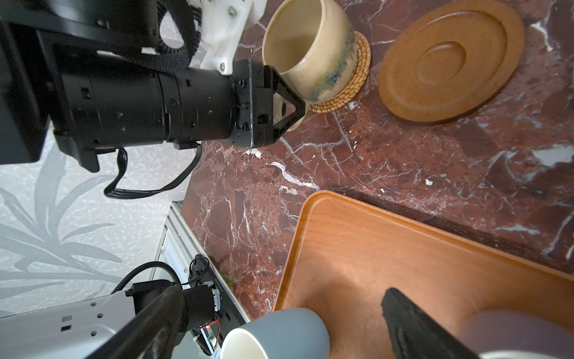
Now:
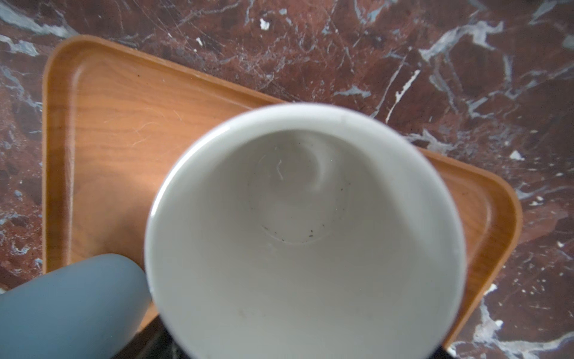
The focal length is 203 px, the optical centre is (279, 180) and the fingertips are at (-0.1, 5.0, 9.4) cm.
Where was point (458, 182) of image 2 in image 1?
out of view
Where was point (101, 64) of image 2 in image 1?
[326, 200]
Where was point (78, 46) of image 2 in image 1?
[320, 193]
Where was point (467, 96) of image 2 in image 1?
out of view
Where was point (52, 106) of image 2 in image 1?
[301, 219]
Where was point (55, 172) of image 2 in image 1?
[293, 252]
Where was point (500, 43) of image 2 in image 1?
out of view
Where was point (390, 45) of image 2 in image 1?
[554, 196]
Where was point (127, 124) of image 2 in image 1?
[333, 231]
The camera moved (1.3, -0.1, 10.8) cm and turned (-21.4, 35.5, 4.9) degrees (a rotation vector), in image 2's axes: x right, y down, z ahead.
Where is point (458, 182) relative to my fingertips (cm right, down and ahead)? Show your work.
Match in image 1: out of view, so can't triangulate
Depth ~ 12.7 cm
Right of the camera = (x - centre x) * depth / focal length = (458 - 279) * 12.7 / 203 = 11.2 cm
Down from the camera = (y - centre y) * depth / focal length = (182 - 180) * 12.7 / 203 = 0.1 cm
From the fingertips = (right, down, depth) - fingertips = (11.2, 0.1, 12.7) - (-0.1, 5.0, 9.4) = (11.3, -4.9, 3.3) cm
Between the fingers? no
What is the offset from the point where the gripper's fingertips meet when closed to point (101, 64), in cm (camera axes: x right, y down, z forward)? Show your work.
Match in image 1: (326, 200)
Lens distortion: small
Corrected for the turn = (326, 200) rotated by (21.4, -35.5, -4.9) degrees = (191, 120)
Parallax in x = 191 - 101 = 90 px
Pixels from centre = 191 - 279 = -88 px
Depth = (focal length * move right - pixels from centre * move ahead) / parallax = (203 * 1.3 - (-88) * 10.8) / 90 = (263.9 - (-950.4)) / 90 = 1214.3 / 90 = 13.5 cm
Right of the camera ~ -11.9 cm
Down from the camera ~ -7.3 cm
From the fingertips = (right, down, depth) - fingertips = (-11.9, -7.3, 13.5) - (-0.1, 5.0, 9.4) = (-11.8, -12.3, 4.1) cm
Between the fingers? no
